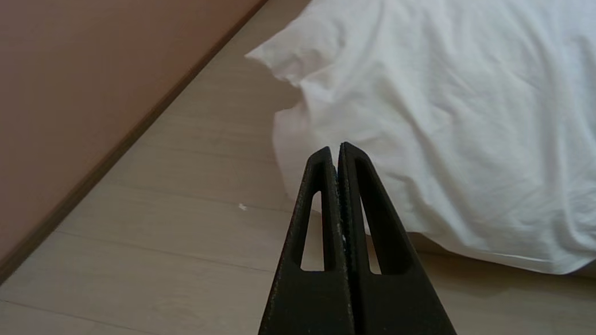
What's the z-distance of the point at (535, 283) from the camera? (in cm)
84cm.
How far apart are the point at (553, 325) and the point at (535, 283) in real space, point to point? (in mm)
99mm.
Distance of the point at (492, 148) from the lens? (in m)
0.55m.
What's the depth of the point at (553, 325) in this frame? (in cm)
76cm.
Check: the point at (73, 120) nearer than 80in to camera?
Yes.
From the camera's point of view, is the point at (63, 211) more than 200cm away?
No.
